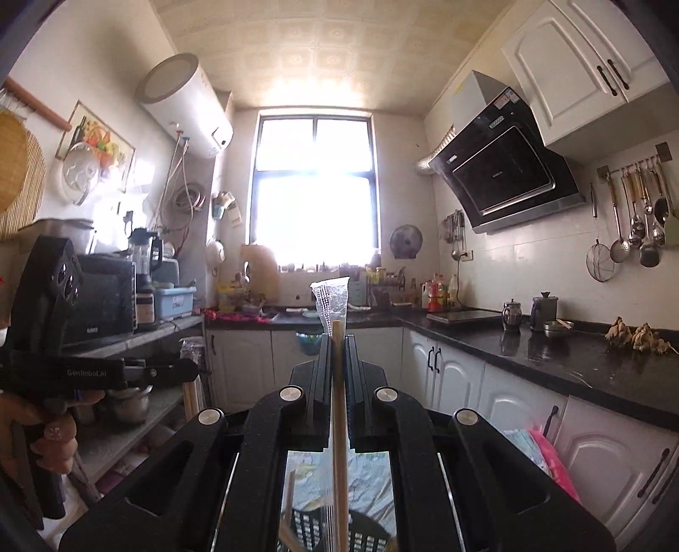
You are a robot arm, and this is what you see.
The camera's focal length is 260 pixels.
Which is nearest the camera out of pixel <286, 349> and pixel <150, 424>? Answer in a sentence.

Of the two, pixel <286, 349> and pixel <150, 424>, the one nearest the camera is pixel <150, 424>.

depth check: pixel <383, 260> beyond pixel <499, 125>? Yes or no?

yes

Depth to pixel <251, 214>, please. Answer in a sentence.

Along the camera's viewing axis, pixel <251, 214> is 83.9 in out.

Distance of pixel <286, 349> relative to pixel <134, 240>? Answer in a sentence.

The Euclidean distance from pixel <134, 240> to pixel <286, 349> measures 41.0 in.

Please report the distance between the lens and pixel <134, 240>. Answer in a sentence.

From the viewpoint of this photo, pixel <134, 240> is 34.2 in away.

I need the actual distance from pixel <383, 260> to pixel <499, 125>, not the on-screen one. Answer in a sentence.

Between pixel <383, 260> and pixel <499, 125>, the distance is 56.8 in.

Depth to pixel <216, 418>, please. Answer in a sentence.

The distance from the camera to pixel <216, 418> comes out to 2.5 in.

